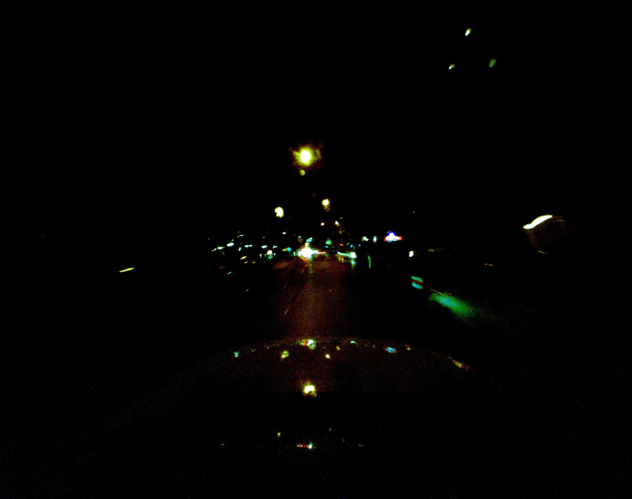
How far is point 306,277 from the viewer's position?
13.1m

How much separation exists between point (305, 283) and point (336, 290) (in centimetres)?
253

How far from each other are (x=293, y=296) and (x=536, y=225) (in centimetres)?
1501

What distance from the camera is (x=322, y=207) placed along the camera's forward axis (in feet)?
153

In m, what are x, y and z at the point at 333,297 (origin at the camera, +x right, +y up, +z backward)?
(0.40, -1.51, -7.39)

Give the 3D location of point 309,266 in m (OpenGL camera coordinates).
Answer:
(-0.97, -1.61, -20.53)

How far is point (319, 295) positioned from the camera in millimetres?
7841

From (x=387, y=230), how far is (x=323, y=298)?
90.7 feet

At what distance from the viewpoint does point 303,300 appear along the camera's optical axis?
7.27 m

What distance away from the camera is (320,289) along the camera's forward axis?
348 inches

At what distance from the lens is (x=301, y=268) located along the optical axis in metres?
19.3

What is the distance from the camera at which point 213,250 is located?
31.9 m

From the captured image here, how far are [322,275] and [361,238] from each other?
29.7 m

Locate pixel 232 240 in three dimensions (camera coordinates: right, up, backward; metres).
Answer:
(-22.57, 1.93, -60.31)

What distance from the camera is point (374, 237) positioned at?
40.2m

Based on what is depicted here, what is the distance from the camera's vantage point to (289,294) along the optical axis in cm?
797

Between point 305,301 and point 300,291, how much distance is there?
1466mm

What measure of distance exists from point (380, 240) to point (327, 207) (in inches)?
477
